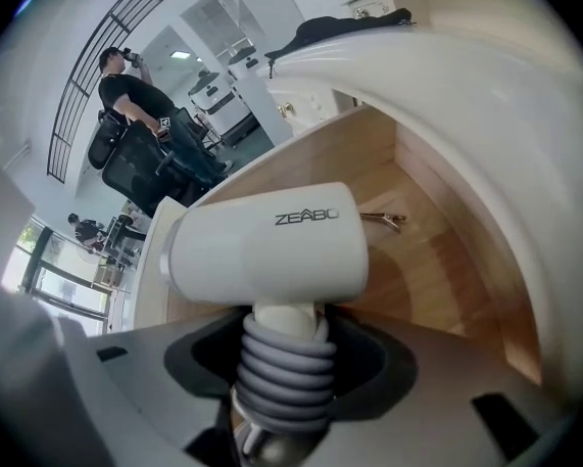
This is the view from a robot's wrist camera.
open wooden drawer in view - Yes.
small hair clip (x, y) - column 384, row 219
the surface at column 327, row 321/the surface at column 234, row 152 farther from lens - The surface at column 234, row 152.
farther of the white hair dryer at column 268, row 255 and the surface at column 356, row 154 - The surface at column 356, row 154.
